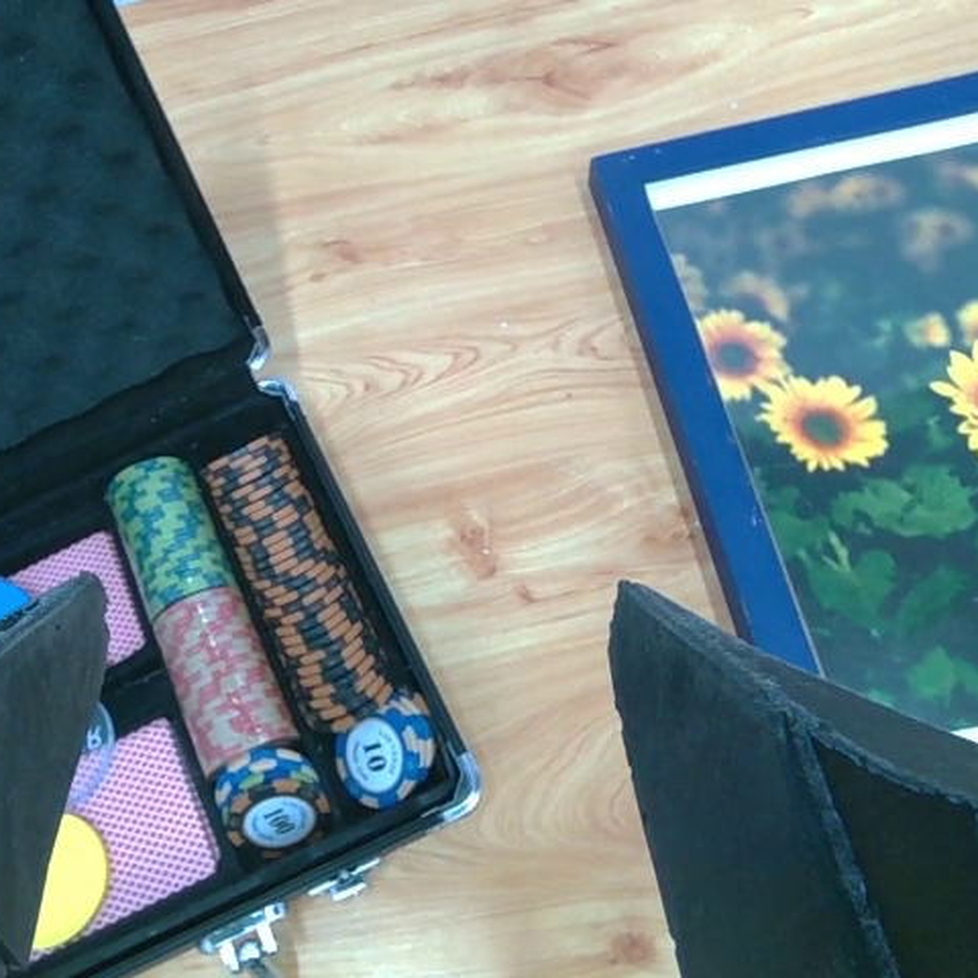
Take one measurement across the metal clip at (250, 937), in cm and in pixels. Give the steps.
True size: about 2.4 cm
Edge pixels: (211, 934), (276, 940)
Size in pixels = sqrt((276 - 211)^2 + (940 - 934)^2) = 65 px
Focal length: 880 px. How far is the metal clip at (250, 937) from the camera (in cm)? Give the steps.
Depth = focal length * true size / size in pixels = 880 * 2.4 / 65 = 32.5 cm
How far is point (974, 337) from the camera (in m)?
0.39
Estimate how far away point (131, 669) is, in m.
0.38
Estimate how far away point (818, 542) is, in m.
0.36
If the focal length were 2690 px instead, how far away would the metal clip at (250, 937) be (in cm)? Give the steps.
Depth = focal length * true size / size in pixels = 2690 * 2.4 / 65 = 99.3 cm
